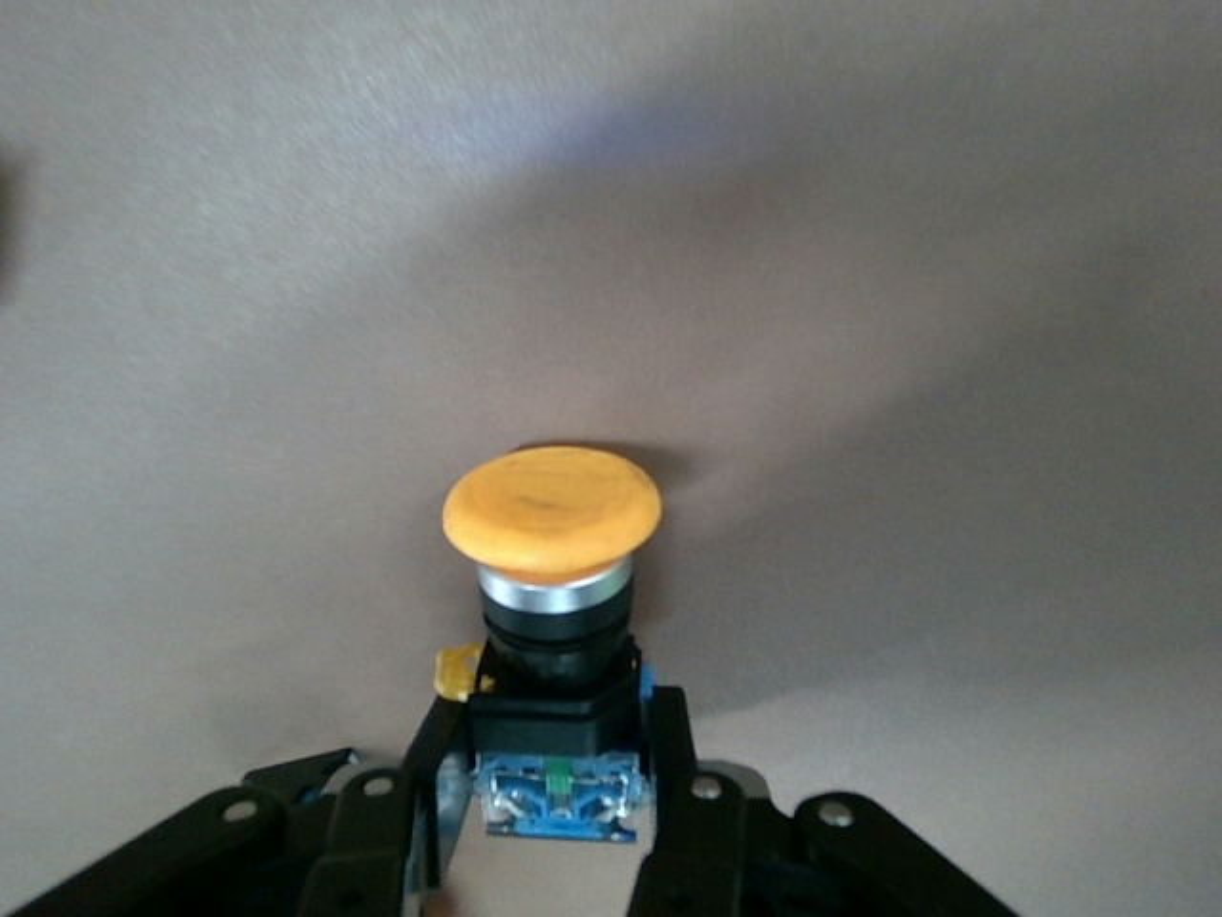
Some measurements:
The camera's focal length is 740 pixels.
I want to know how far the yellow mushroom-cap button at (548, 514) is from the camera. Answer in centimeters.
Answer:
12.7 centimeters.
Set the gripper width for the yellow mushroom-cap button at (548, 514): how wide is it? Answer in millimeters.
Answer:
38 millimeters.
